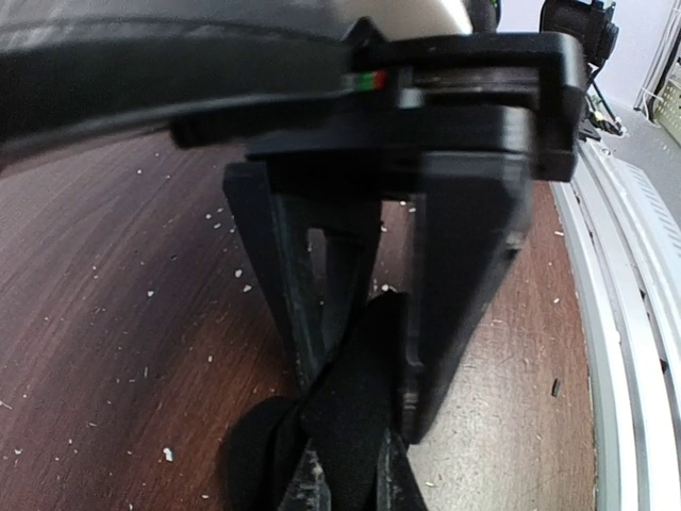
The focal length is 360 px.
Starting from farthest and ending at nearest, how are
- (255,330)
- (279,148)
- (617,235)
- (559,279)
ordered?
(617,235) → (559,279) → (255,330) → (279,148)

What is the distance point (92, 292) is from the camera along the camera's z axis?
13.8cm

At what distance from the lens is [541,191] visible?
0.227 meters

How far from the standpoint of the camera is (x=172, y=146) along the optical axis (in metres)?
0.226

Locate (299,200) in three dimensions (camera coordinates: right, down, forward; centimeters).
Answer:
(-1.4, -1.8, 9.7)

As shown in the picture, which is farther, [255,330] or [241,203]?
[255,330]

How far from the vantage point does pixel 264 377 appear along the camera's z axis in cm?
12.3

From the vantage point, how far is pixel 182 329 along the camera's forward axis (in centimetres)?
13.3

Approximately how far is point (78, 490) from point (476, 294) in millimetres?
141

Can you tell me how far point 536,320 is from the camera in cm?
15.0

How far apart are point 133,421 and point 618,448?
0.191 m

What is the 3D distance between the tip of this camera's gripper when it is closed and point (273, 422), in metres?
0.028

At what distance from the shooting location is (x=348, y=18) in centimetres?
7.9

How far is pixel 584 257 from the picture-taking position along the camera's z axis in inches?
7.27

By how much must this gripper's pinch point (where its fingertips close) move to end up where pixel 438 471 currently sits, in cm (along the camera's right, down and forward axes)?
(2.9, 1.7, 1.1)

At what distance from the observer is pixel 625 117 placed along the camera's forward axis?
414 millimetres

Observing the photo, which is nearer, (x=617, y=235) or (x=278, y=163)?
(x=278, y=163)

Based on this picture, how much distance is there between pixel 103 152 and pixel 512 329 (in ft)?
0.963

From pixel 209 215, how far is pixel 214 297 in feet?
0.182

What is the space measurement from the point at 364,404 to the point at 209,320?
7.8 centimetres

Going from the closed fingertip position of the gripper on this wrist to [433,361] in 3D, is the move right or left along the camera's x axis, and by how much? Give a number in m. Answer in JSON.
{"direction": "right", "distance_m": 0.019}

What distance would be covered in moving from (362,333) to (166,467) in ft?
0.266

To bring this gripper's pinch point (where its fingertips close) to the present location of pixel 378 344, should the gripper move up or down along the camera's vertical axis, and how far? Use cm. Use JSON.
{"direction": "up", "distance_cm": 2.8}

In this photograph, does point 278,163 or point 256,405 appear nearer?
point 278,163

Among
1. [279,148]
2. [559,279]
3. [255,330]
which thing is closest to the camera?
[279,148]

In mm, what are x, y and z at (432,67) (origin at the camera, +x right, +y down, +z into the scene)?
(18, -43, 68)

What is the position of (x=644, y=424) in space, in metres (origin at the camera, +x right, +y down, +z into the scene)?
(0.133, 0.072, 0.113)
